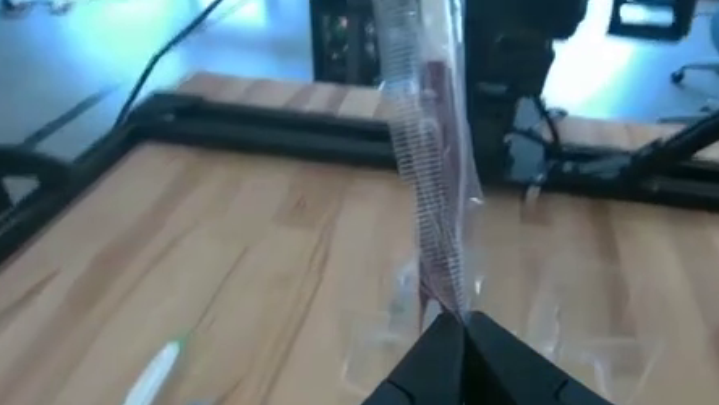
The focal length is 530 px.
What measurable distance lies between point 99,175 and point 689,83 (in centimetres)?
307.1

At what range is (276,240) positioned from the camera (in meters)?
0.452

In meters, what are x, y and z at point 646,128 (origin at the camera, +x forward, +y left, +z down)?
(0.604, -0.347, -0.090)

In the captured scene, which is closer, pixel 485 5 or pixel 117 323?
pixel 485 5

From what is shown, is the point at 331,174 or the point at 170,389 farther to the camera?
the point at 331,174

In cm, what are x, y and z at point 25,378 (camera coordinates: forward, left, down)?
(34.5, 20.9, 11.1)

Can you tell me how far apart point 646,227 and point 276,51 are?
283.2 cm

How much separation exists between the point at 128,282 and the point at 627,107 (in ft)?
8.481

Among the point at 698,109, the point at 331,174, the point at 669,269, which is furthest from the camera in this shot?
the point at 698,109

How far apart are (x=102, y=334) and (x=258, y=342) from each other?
10.6 cm

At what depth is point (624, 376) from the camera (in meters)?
0.329

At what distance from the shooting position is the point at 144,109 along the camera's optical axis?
1.975 ft

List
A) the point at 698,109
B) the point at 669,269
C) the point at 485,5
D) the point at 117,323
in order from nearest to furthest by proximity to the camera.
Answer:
the point at 485,5
the point at 117,323
the point at 669,269
the point at 698,109

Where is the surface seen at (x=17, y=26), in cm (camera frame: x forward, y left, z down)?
(337.3, 200.4, -102.9)

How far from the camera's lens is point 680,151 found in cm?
45.3

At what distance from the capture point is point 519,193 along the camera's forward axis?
50.5 centimetres

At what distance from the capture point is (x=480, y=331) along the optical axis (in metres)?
0.090

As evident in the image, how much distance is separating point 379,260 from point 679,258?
0.260m

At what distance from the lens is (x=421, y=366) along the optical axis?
0.076 metres

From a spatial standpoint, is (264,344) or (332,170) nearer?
(264,344)

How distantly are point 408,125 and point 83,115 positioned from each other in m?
2.682

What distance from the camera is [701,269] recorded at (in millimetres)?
412

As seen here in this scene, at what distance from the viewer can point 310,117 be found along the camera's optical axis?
595 millimetres
